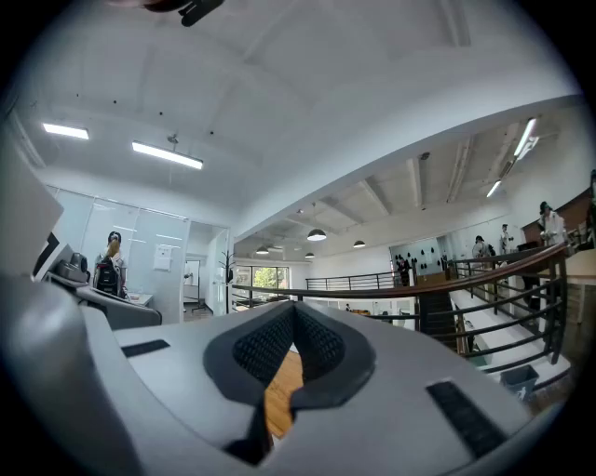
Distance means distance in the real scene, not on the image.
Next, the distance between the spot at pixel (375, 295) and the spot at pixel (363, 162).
The real-world distance between the spot at pixel (375, 295) and the spot at pixel (363, 162) is approximately 1.31 m.
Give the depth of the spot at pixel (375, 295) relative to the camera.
Measured from the camera, the spot at pixel (375, 295) is 1.08 m away.
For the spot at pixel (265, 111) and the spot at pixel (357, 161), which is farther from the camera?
For the spot at pixel (265, 111) versus the spot at pixel (357, 161), the deeper object is the spot at pixel (265, 111).
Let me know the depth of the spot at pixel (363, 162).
Seen from the camera, the spot at pixel (363, 162) lies at a depth of 1.30 m.
